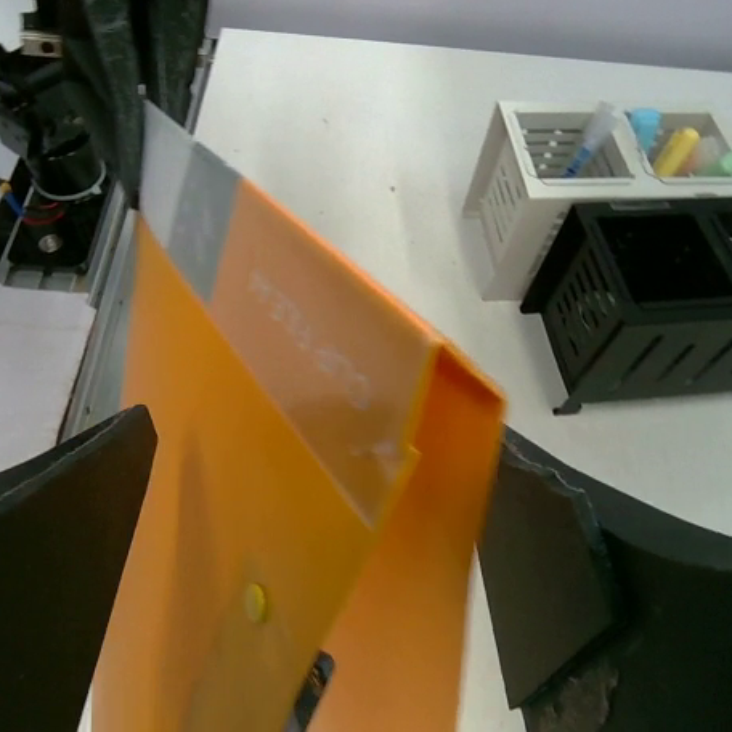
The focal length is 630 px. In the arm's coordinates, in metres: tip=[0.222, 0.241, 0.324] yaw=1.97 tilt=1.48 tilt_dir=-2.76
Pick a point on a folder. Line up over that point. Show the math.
Folder: pixel (273, 339)
Going straight down, the gripper lands at: (306, 425)
Error right in the image ≈ -0.009 m
Error up in the image ≈ 0.012 m
Image right, in the arm's axes = (cos(yaw), sin(yaw)) = (cos(1.97), sin(1.97)) = (-0.389, 0.921)
Image up, in the arm's axes = (-sin(yaw), cos(yaw)) = (-0.921, -0.389)
Move = error right × image right + error up × image up = -0.009 × (-0.389, 0.921) + 0.012 × (-0.921, -0.389) = (-0.008, -0.013) m
Goal = tip + move = (0.222, 0.241) + (-0.008, -0.013) = (0.214, 0.228) m
Length of the move = √((-0.008)² + (-0.013)²) = 0.015 m
Lined up already (within 0.02 m)? 0.015 < 0.02, so yes
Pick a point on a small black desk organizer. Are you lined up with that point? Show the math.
Small black desk organizer: pixel (665, 265)
Going straight down, the gripper lands at: (306, 425)
Error right in the image ≈ 0.274 m
Error up in the image ≈ 0.248 m
Image right, in the arm's axes = (cos(yaw), sin(yaw)) = (cos(1.97), sin(1.97)) = (-0.389, 0.921)
Image up, in the arm's axes = (-sin(yaw), cos(yaw)) = (-0.921, -0.389)
Move = error right × image right + error up × image up = 0.274 × (-0.389, 0.921) + 0.248 × (-0.921, -0.389) = (-0.335, 0.156) m
Goal = tip + move = (0.222, 0.241) + (-0.335, 0.156) = (-0.113, 0.397) m
Length of the move = √((-0.335)² + 0.156²) = 0.370 m
Lined up (within 0.02 m)? 0.370 ≥ 0.02, so no
